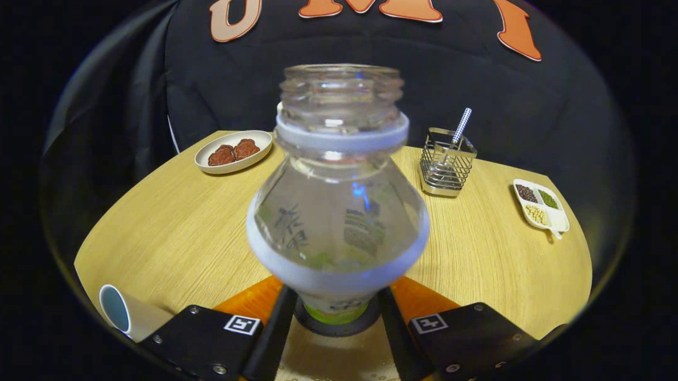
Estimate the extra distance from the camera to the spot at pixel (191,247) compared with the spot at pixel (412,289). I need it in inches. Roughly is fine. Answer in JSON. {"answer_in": 5}
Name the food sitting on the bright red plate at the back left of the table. The plate is white, not red; it holds reddish-brown lumps of food.
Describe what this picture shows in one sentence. A gripper holds a clear, open plastic bottle over a light wooden table with a plate of brown food, a metal wire basket, a divided white dish and a cup lying on its side, in front of a dark cloth with orange letters.
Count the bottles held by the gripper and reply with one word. One
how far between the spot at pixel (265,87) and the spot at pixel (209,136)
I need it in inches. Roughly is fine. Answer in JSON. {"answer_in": 11}
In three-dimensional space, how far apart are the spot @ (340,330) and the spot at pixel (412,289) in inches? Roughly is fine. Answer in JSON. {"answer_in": 4}
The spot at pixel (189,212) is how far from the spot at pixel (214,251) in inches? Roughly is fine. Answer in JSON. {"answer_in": 5}
